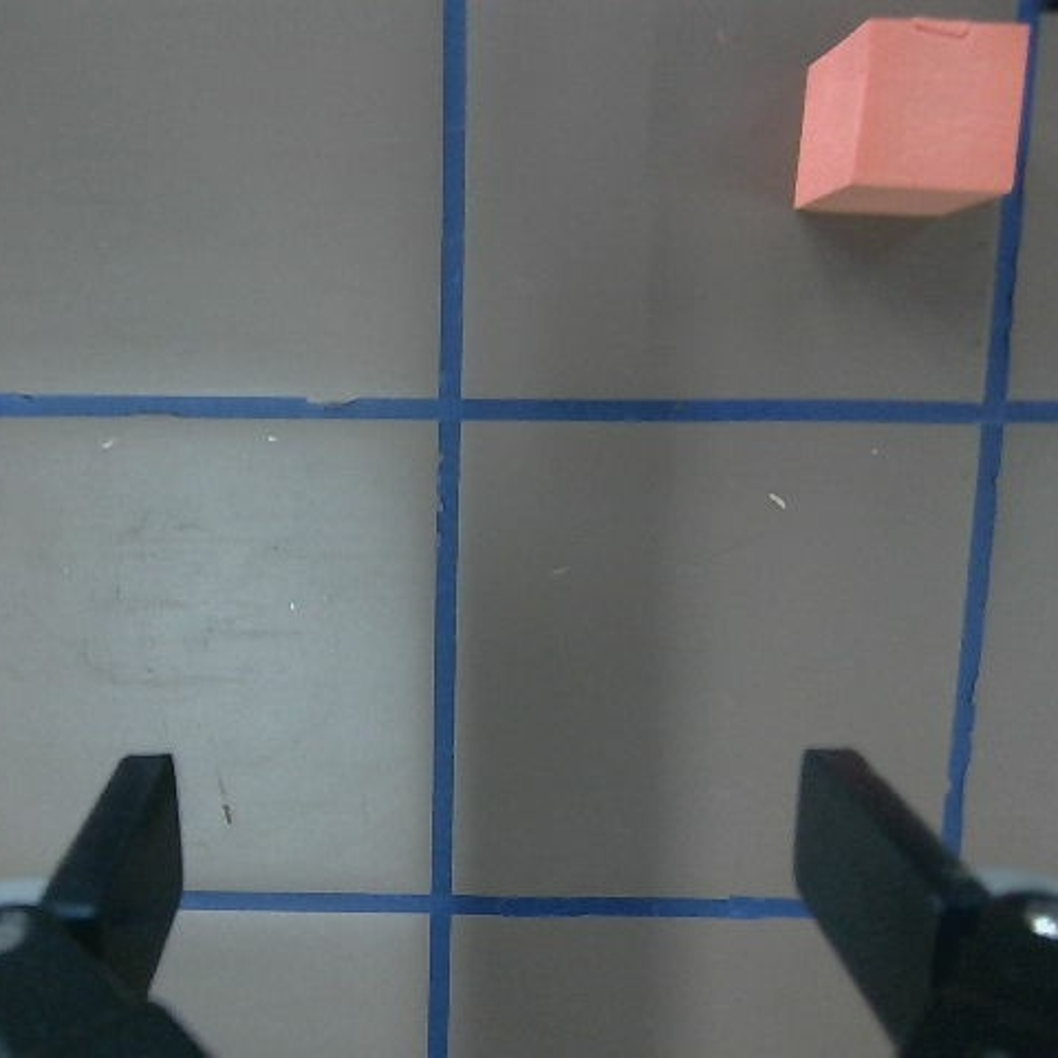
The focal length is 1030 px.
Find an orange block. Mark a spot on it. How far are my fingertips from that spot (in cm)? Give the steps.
Where the fingertips would meet: pixel (486, 775), depth ≈ 15.9 cm
Orange block: pixel (911, 126), depth ≈ 37.8 cm
Forward = object depth - fingertip depth = 37.8 - 15.9 = 21.9 cm
Right of the fingertips ≈ 17.2 cm
Down from the fingertips ≈ -18.5 cm
Total distance = √(forward² + right² + down²) = √(21.9² + 17.2² + (-18.5)²) = 33.4 cm
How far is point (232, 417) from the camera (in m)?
0.456
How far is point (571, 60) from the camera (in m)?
0.431
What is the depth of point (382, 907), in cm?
49.1
